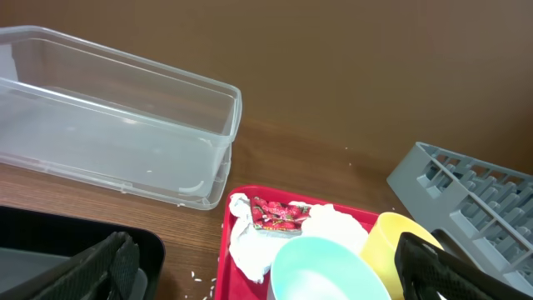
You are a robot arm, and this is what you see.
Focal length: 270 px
How far is the yellow cup from the end effector fingertips, in millimetres? Don't use digits. two hundred seventy-one millimetres
Ignoring left-right and up-down, how far ahead of the fingers along the tool axis is the black tray at (43, 237), in millimetres? Don't use digits. ninety-eight millimetres
Does the black tray at (43, 237) appear on the left or right relative to the tool tip? left
